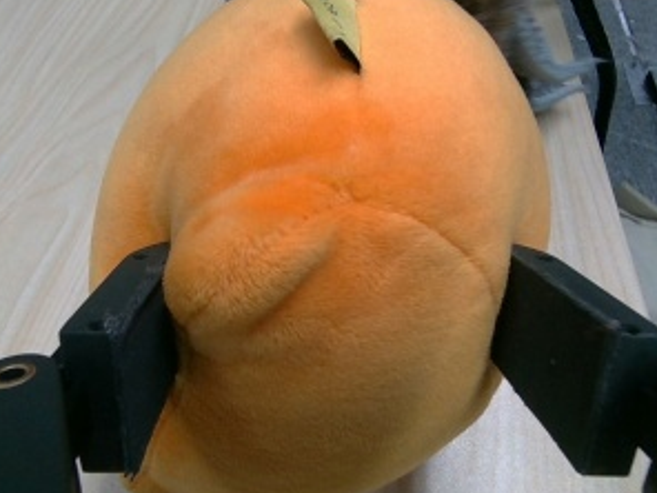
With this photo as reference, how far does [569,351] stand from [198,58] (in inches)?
3.13

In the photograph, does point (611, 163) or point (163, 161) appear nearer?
point (163, 161)

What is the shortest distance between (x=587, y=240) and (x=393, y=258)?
15.1 cm

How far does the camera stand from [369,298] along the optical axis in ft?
0.241

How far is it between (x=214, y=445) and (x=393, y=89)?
66 millimetres

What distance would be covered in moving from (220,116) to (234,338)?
36 mm

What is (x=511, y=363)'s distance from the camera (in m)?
0.089

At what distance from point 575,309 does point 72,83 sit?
0.276 meters

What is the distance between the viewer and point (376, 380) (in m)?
0.076

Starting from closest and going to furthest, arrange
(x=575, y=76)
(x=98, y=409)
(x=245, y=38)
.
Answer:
1. (x=98, y=409)
2. (x=245, y=38)
3. (x=575, y=76)

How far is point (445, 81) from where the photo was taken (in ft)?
0.265

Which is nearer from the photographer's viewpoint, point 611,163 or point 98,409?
point 98,409

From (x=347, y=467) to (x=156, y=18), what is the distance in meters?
0.303

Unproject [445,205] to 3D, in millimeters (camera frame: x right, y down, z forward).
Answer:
(18, -6, 76)

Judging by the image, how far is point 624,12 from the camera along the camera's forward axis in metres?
1.519

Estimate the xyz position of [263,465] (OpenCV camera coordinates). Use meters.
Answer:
(-0.011, 0.037, 0.081)

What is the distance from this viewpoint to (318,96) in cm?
7.5

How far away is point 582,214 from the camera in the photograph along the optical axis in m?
0.202

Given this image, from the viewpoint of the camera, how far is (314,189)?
0.236ft

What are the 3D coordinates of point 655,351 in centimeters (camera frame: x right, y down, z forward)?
(4.3, 1.4, 6.6)

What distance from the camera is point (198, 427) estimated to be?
0.082 m

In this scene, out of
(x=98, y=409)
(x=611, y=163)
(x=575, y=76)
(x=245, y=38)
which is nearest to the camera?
(x=98, y=409)

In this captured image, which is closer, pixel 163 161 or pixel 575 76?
pixel 163 161
